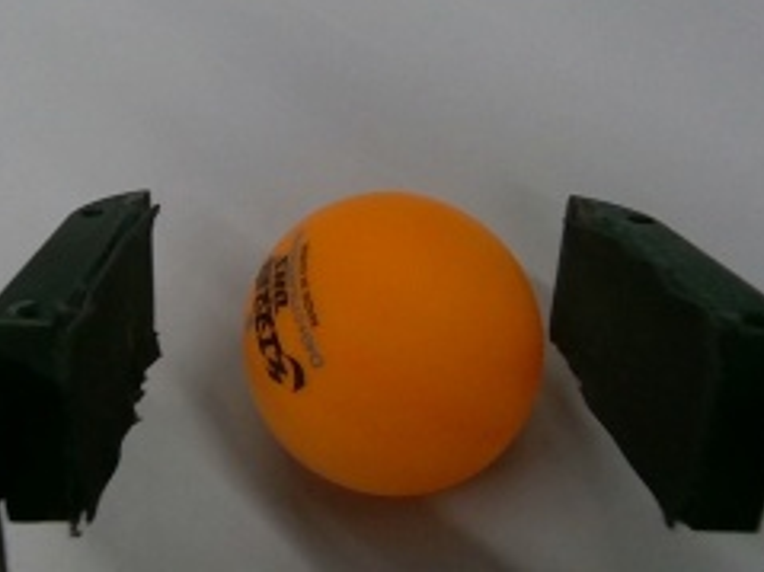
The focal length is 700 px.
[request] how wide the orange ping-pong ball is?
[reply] 0.037 m
